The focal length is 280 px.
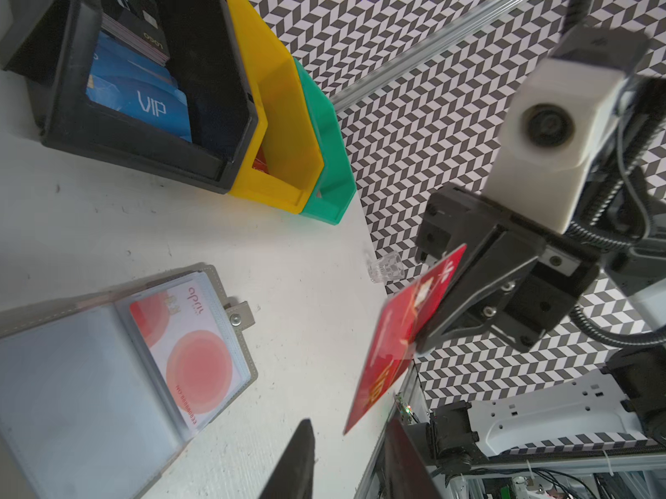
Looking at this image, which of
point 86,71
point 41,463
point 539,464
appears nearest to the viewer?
point 41,463

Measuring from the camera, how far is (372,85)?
0.804 m

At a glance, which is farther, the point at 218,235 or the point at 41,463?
the point at 218,235

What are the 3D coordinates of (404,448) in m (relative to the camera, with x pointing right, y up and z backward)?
(0.019, -0.051, -0.072)

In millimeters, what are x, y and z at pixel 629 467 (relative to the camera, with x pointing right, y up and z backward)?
(679, -467, -583)

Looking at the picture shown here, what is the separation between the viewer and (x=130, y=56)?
0.223 meters

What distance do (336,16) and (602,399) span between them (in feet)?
2.524

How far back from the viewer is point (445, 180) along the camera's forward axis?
2.511 ft

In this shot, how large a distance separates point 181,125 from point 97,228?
0.356 ft

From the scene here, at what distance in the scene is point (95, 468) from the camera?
0.450ft

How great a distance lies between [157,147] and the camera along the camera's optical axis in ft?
0.634

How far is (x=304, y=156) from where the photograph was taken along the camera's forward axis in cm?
35.5

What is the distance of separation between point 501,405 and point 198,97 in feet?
1.785

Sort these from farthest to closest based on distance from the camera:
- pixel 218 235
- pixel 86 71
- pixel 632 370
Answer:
pixel 632 370 → pixel 218 235 → pixel 86 71

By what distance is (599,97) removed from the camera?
10.4cm

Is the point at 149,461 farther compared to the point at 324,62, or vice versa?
the point at 324,62

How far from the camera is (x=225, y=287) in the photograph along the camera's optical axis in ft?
0.838

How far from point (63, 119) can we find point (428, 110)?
799 mm

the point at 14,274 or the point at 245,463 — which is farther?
the point at 245,463

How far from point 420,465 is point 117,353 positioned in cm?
17.3

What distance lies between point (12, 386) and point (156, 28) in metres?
0.267

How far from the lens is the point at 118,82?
0.204m

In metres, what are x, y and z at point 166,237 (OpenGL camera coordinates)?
(-0.128, 0.007, -0.220)
